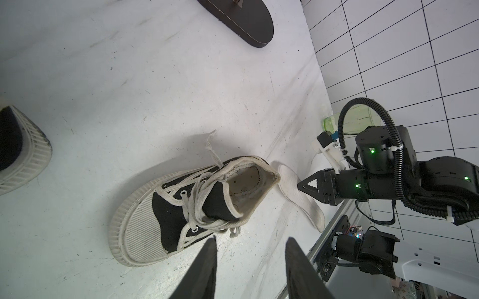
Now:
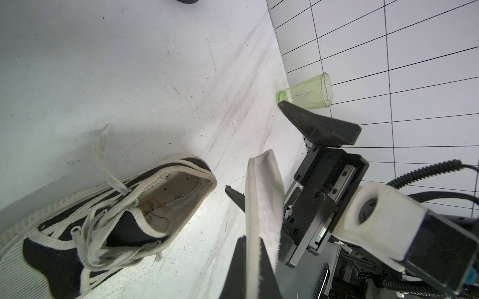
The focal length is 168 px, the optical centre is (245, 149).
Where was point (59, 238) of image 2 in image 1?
[173, 196]
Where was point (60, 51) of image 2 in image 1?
[184, 76]
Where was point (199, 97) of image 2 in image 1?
[261, 114]
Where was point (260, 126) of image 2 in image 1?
[308, 146]
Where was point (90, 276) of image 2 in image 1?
[186, 235]
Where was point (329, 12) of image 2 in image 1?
[372, 51]
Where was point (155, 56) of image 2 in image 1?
[234, 82]
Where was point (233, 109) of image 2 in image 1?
[286, 128]
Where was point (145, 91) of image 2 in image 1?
[226, 105]
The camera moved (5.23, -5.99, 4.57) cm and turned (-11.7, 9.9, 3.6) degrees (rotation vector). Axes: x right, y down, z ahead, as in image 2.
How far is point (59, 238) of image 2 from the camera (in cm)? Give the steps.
Match in image 1: (173, 196)
Lens distortion: small, but non-square pixels can throw off triangulation
Depth by eye ≈ 16.3 cm
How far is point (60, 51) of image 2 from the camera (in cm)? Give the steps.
Match in image 1: (184, 76)
Lens distortion: small, but non-square pixels can throw off triangulation
Depth by eye ≈ 19.3 cm
